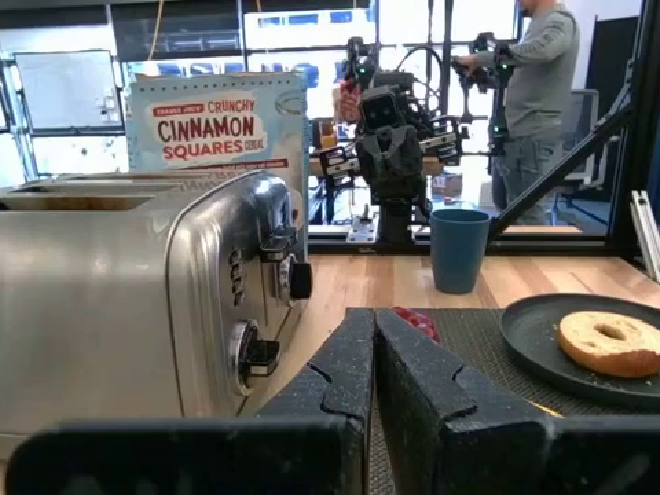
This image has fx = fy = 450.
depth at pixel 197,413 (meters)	0.29
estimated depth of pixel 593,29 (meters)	3.45
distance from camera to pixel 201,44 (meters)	3.92
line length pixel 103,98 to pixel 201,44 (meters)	1.00
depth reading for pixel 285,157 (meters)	0.58
